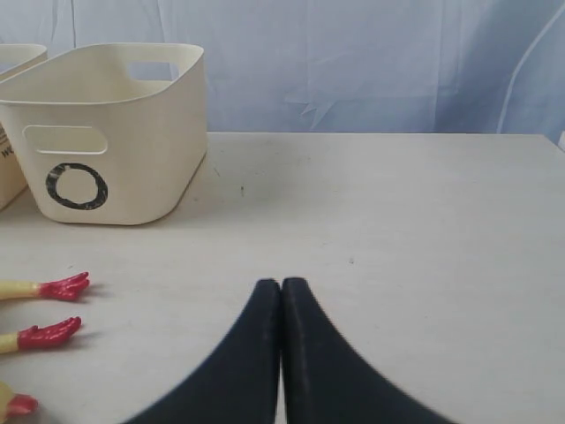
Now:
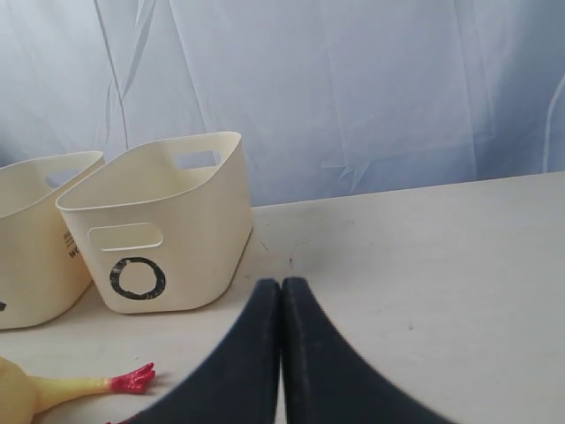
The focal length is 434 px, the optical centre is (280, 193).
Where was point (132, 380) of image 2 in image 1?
[64, 287]
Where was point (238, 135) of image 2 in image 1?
[200, 50]
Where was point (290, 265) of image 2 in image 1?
[240, 193]
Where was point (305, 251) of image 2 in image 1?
[258, 181]
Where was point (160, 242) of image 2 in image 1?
[104, 150]
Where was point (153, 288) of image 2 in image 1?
[93, 198]
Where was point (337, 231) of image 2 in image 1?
[292, 166]
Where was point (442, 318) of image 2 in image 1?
[383, 256]
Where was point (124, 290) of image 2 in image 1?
[61, 197]
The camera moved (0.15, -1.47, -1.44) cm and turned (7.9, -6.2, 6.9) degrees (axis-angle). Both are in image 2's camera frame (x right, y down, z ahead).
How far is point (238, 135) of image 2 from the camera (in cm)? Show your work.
In image 1: (200, 50)
Lens distortion: small
Without the rotation = (200, 50) rotated by (-7.9, 6.2, -6.9) degrees = (237, 123)
Parallax in y = 123 − 135 = -12 px
Pixels from centre = 123 − 193 = -70 px
Depth = (focal length × move down − pixels from centre × move ahead) / parallax = (434 × (-1.47) − (-70) × (-1.44)) / (-12) = (-637.98 − 100.8) / (-12) = -738.78 / (-12) = 61.6 cm
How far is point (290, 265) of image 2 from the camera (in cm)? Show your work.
In image 1: (240, 193)
Lens distortion: small
Without the rotation = (240, 193) rotated by (-7.9, 6.2, -6.9) degrees = (291, 255)
Parallax in y = 255 − 265 = -10 px
Pixels from centre = 255 − 193 = 62 px
Depth = (focal length × move down − pixels from centre × move ahead) / parallax = (434 × (-1.47) − 62 × (-1.44)) / (-10) = (-637.98 − (-89.28)) / (-10) = -548.7 / (-10) = 54.9 cm
